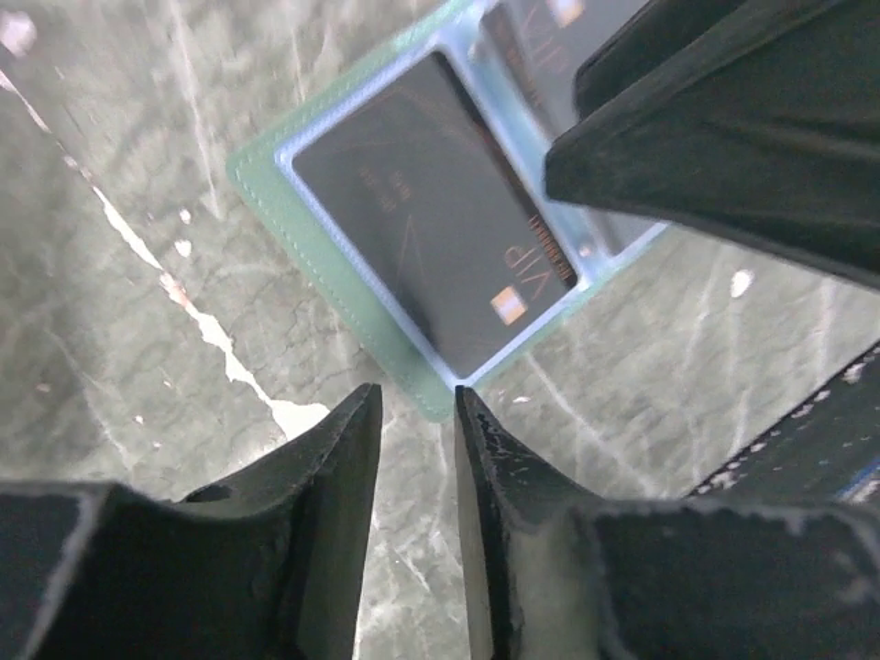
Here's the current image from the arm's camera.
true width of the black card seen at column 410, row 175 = 53 millimeters
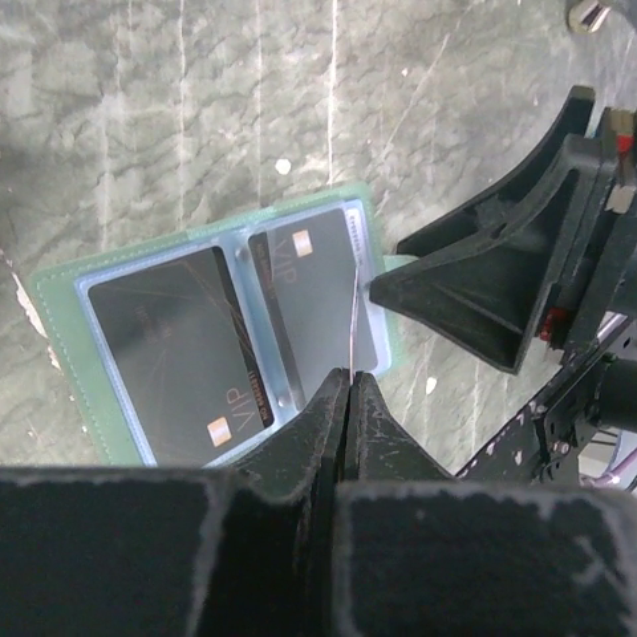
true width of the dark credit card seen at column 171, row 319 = 52 millimeters
